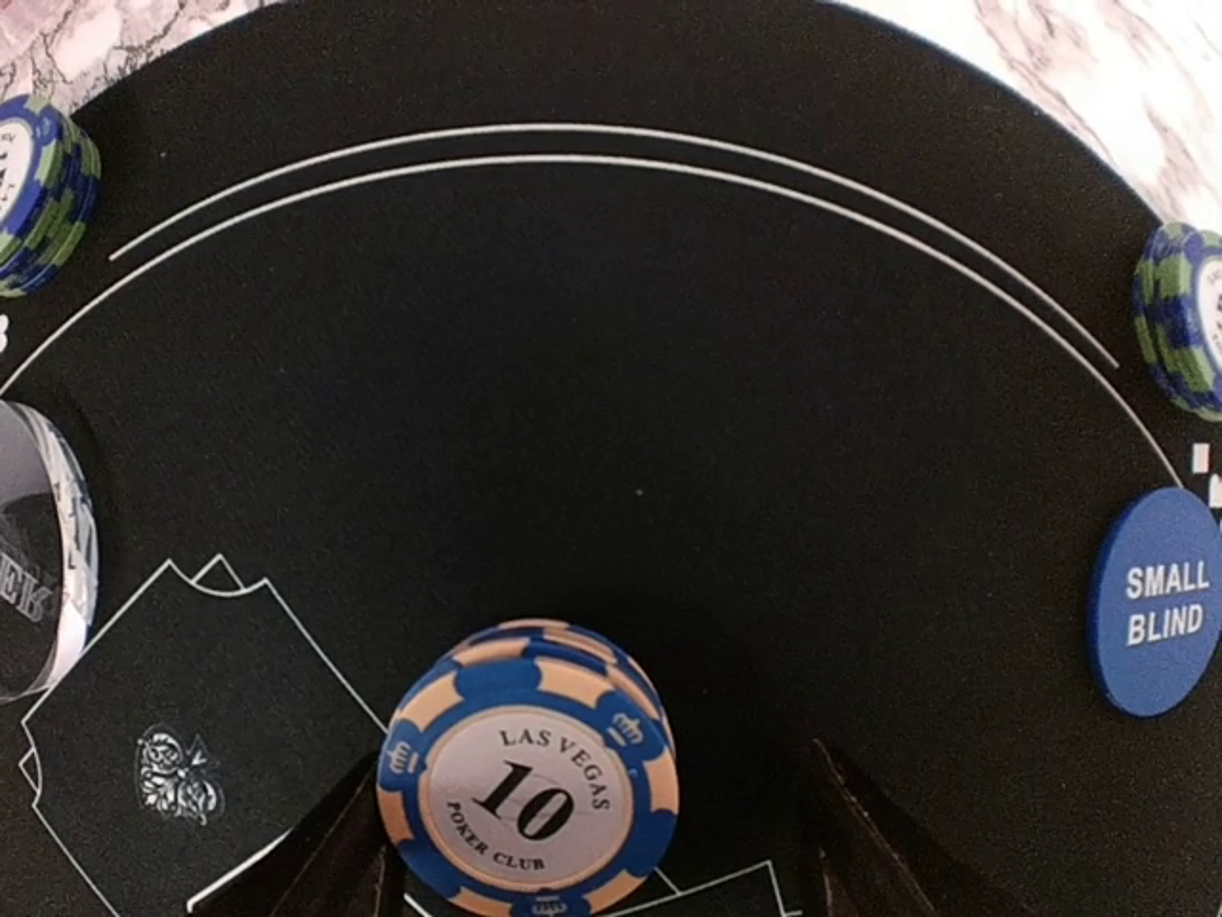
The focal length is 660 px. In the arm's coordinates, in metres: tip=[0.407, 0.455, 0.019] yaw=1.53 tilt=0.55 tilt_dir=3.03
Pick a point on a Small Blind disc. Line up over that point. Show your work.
Small Blind disc: pixel (1159, 600)
Spot straight below the gripper: (602, 788)
Offset right in the image ≈ 0.116 m
Offset up in the image ≈ 0.021 m
Image right, in the arm's axes = (cos(yaw), sin(yaw)) = (cos(1.53), sin(1.53)) = (0.041, 0.999)
Image up, in the arm's axes = (-sin(yaw), cos(yaw)) = (-0.999, 0.041)
Move = offset right × image right + offset up × image up = 0.116 × (0.041, 0.999) + 0.021 × (-0.999, 0.041) = (-0.016, 0.117) m
Goal = tip + move = (0.407, 0.455) + (-0.016, 0.117) = (0.391, 0.572) m
Length of the move = √((-0.016)² + 0.117²) = 0.118 m
Already lined up (within 0.02 m)? 0.118 ≥ 0.02, so no
